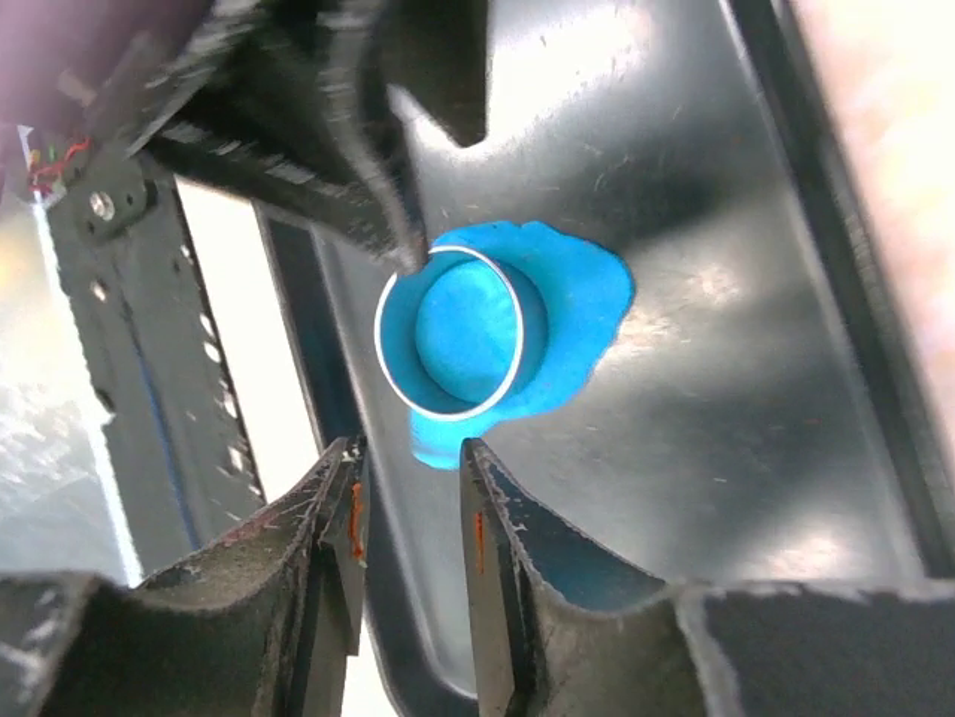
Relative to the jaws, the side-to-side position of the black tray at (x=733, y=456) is 12.1 cm right.
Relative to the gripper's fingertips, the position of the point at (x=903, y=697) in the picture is lower.
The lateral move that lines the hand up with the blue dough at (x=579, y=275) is 6.7 cm right.
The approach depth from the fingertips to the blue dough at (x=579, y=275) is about 11.9 cm.
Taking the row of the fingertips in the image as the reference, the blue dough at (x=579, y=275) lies above it.
